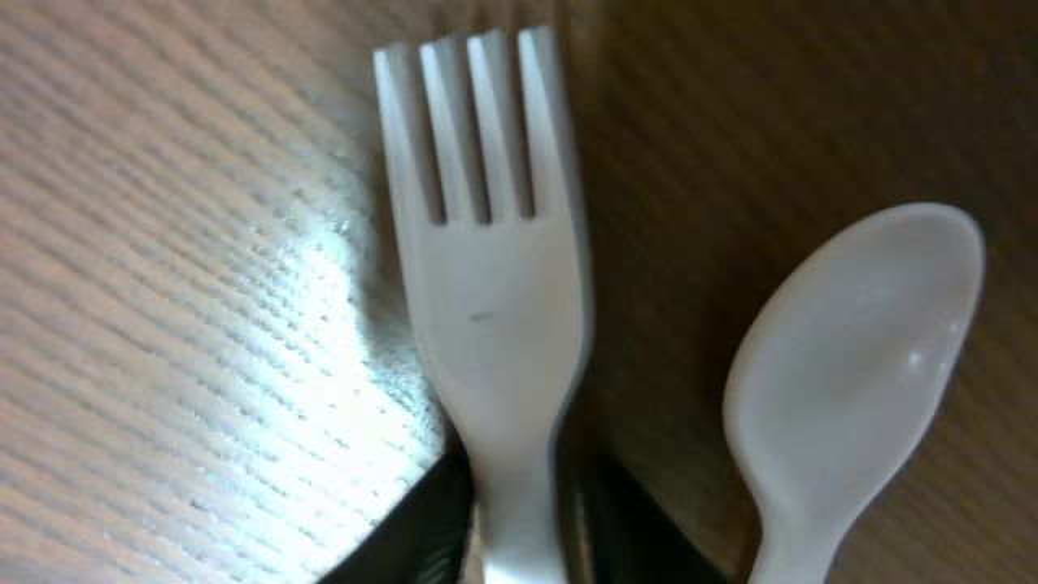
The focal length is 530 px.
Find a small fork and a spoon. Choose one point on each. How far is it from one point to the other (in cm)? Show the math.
Small fork: pixel (492, 234), depth ≈ 7.2 cm
Spoon: pixel (852, 343), depth ≈ 7.4 cm
Gap across the image ≈ 5.3 cm
Depth gap = 7.4 − 7.2 = 0.2 cm
Total distance = √(gap across the image² + depth gap²) = √(5.3² + 0.2²) = 5.3 cm
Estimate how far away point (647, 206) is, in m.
0.077
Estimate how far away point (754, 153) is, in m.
0.074
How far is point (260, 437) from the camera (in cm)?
9.3
